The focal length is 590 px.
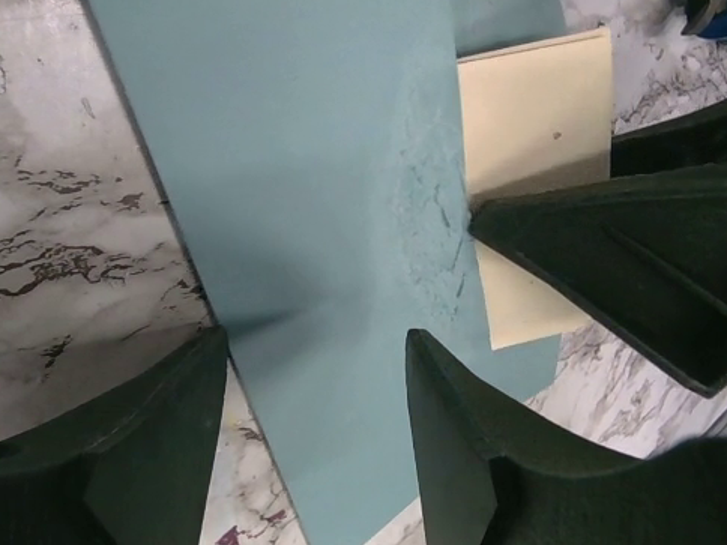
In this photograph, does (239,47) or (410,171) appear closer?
(239,47)

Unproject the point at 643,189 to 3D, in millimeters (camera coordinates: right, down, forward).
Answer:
(74, -22, 158)

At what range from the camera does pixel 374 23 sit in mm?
155

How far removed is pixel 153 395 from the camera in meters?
0.096

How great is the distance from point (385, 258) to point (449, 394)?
88 mm

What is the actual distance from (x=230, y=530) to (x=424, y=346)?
0.306 feet

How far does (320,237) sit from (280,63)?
0.048 meters

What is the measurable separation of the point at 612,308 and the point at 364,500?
0.362 ft

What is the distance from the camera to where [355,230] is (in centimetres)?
17.1

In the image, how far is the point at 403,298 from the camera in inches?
7.63

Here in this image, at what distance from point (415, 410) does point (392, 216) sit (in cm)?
6.9

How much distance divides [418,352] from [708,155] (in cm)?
12.6

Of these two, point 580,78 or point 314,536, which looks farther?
point 314,536

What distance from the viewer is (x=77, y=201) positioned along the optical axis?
0.118 m

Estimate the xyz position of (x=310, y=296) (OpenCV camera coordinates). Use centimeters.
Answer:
(-1.5, 0.7, 16.8)

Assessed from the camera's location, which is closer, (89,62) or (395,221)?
(89,62)

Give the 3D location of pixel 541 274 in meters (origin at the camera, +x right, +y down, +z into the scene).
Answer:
(0.054, 0.000, 0.182)

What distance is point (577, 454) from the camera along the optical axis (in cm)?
7.2

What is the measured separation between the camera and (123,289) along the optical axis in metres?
0.131

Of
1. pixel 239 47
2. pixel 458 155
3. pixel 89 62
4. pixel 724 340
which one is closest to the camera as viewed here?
pixel 89 62

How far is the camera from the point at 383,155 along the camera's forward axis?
0.170 meters

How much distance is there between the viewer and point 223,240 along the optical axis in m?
0.144

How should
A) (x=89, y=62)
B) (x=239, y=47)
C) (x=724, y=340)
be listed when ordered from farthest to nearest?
(x=724, y=340), (x=239, y=47), (x=89, y=62)
